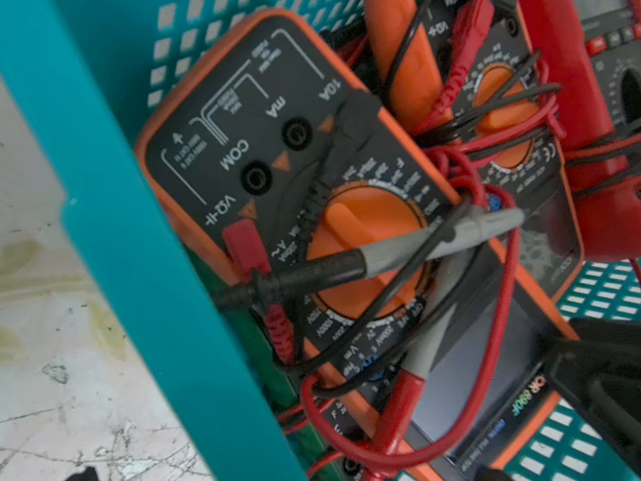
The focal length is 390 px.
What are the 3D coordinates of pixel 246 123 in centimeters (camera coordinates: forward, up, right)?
(12.8, 3.5, -2.4)

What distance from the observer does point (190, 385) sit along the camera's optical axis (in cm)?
7.5

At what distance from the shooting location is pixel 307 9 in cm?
16.9

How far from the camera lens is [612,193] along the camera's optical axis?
0.22 meters

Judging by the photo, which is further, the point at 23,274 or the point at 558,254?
the point at 558,254

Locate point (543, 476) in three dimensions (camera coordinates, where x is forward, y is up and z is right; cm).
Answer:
(19.5, -10.8, 10.8)

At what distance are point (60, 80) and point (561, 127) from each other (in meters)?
0.23

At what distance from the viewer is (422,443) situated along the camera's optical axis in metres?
0.14

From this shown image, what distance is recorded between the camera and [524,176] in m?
0.20

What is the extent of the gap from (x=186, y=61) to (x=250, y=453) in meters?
0.12

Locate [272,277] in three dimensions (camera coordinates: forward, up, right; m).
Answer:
(0.109, -0.010, -0.014)

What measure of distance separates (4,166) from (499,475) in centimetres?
18.6

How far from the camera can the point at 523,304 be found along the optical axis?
0.500 ft

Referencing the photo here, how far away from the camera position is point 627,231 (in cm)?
22.0

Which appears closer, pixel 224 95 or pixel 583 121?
pixel 224 95

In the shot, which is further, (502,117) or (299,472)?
(502,117)

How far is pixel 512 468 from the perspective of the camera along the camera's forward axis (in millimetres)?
202

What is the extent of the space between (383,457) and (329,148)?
0.09m

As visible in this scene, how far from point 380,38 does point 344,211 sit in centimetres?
7.6

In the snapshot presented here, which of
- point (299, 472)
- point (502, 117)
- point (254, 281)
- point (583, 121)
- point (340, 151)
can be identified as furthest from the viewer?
point (583, 121)

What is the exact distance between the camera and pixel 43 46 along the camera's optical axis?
0.218 ft

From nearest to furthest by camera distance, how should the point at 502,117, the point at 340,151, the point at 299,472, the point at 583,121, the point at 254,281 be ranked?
the point at 299,472
the point at 254,281
the point at 340,151
the point at 502,117
the point at 583,121

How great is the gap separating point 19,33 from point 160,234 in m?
0.04
